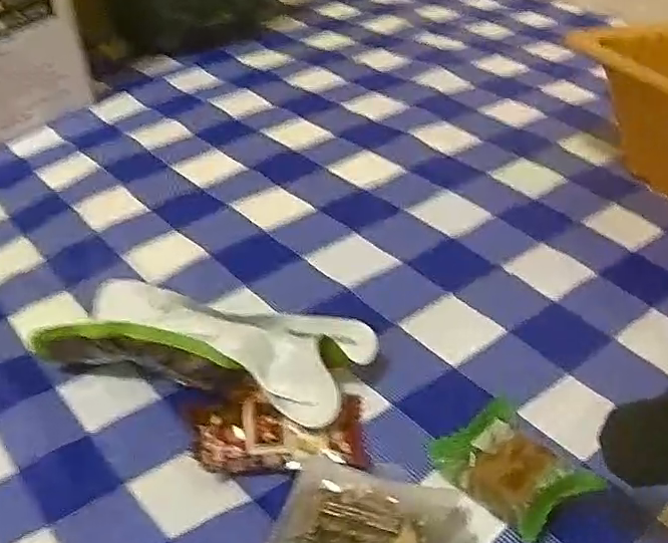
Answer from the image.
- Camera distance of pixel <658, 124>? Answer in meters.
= 0.308
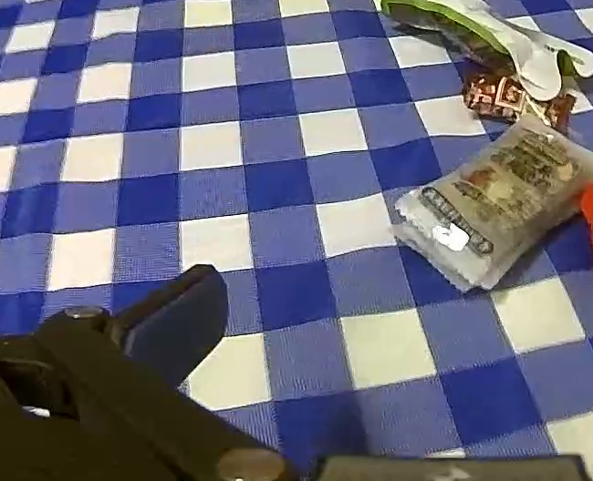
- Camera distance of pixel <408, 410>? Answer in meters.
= 0.213
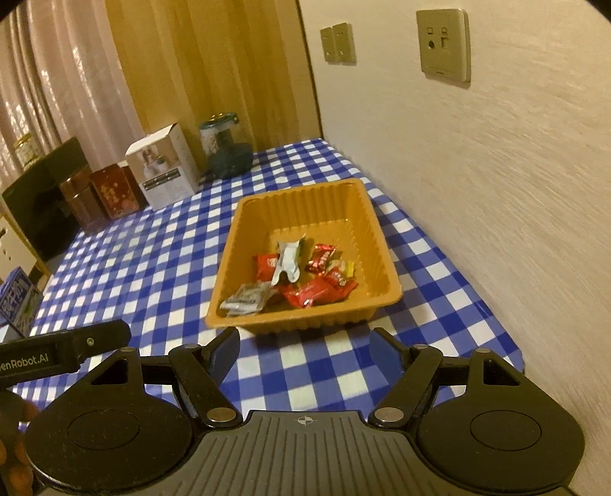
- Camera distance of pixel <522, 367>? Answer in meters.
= 0.237
